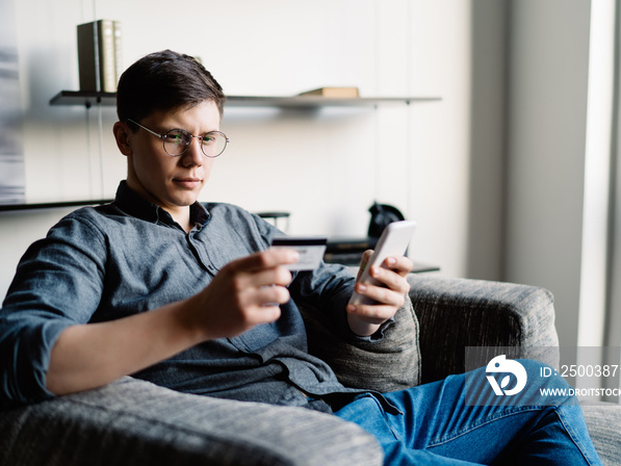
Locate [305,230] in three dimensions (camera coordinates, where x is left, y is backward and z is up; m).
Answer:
(0.02, -2.58, 0.01)

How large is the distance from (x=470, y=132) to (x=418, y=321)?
5.20ft

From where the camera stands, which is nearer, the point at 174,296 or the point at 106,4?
the point at 174,296

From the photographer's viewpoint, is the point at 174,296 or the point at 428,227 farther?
the point at 428,227

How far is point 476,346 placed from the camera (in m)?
1.50

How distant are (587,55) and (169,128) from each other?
1.93 m

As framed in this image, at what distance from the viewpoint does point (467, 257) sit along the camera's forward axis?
300 cm

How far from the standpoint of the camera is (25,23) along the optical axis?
1963mm

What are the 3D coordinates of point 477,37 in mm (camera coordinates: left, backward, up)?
(-775, -2888, 903)

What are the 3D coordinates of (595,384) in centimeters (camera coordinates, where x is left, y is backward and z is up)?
(-121, -266, -64)

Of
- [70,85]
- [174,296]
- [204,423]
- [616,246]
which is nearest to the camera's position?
[204,423]

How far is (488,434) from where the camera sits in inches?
48.2

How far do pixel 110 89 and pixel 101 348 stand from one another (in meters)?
1.28

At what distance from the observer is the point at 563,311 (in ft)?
8.79

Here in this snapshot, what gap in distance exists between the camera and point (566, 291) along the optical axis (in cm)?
267

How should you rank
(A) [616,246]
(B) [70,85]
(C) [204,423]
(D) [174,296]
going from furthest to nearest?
(A) [616,246]
(B) [70,85]
(D) [174,296]
(C) [204,423]

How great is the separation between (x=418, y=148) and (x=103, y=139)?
137 cm

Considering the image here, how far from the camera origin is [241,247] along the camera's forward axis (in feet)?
4.79

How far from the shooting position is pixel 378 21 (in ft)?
8.62

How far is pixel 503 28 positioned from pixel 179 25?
5.15ft

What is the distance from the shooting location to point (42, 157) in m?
2.03

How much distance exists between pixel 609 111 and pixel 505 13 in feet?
2.39
